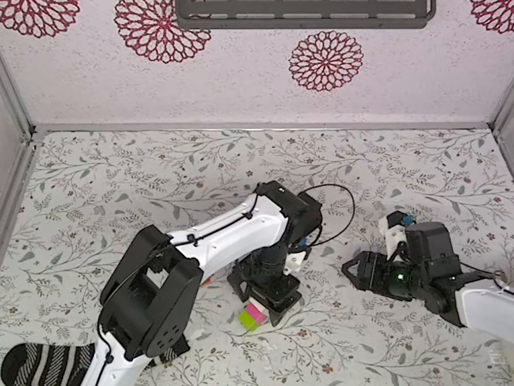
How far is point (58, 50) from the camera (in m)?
1.107
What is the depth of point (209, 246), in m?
0.593
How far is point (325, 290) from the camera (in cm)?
96.7
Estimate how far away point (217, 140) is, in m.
1.221
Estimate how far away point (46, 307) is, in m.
0.939
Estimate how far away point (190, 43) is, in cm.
110.6
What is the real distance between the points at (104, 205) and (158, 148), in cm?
19.9
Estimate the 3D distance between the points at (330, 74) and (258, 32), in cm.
20.9
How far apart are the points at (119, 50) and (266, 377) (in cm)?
74.3
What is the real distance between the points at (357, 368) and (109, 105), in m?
0.818
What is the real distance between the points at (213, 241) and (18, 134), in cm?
86.2
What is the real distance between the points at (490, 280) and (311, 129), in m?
0.668
